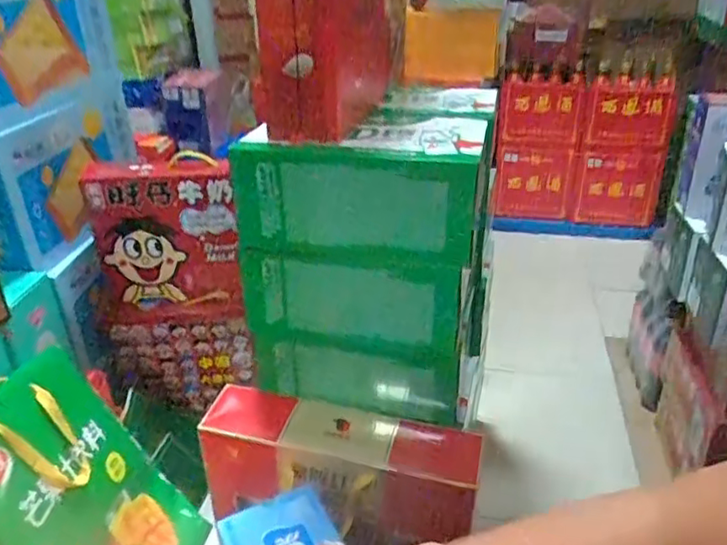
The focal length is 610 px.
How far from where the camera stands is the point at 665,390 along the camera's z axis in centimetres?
145.0

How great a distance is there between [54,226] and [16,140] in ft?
0.609

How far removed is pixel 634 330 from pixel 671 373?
0.646 ft

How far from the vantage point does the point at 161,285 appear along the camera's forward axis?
1184mm

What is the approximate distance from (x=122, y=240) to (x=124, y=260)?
39mm

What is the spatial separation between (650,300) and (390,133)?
92.5 centimetres

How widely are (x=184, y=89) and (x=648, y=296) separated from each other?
5.245 ft

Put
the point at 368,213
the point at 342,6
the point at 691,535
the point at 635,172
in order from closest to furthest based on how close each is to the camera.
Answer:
the point at 691,535 → the point at 342,6 → the point at 368,213 → the point at 635,172

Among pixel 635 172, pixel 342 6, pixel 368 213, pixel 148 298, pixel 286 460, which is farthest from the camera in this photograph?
pixel 635 172

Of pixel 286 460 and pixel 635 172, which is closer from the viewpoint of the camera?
pixel 286 460

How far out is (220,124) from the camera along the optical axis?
2308 mm

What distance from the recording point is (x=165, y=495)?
1038 mm

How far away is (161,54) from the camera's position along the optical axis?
82.81 inches

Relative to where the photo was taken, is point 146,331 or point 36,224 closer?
point 36,224

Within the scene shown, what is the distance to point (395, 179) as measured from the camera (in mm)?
783

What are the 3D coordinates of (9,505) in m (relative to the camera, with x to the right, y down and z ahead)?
(-0.434, 0.286, 0.752)

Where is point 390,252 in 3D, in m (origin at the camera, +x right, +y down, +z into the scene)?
(0.038, -0.028, 0.872)

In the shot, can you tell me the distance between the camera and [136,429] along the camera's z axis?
1231 millimetres

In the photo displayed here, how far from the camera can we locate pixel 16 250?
98.0cm

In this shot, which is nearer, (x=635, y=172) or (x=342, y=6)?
(x=342, y=6)

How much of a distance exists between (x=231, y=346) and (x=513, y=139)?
4.038 feet

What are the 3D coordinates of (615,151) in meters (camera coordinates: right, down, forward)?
(0.833, -0.399, 2.026)

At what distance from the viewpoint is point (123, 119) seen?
1234 millimetres
